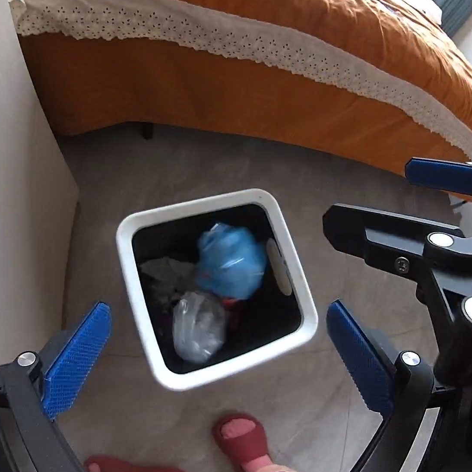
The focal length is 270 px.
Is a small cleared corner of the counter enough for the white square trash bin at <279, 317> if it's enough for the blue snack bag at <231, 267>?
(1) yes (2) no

2

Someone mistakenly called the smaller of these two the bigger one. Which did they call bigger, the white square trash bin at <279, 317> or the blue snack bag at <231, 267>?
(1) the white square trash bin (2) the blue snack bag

2

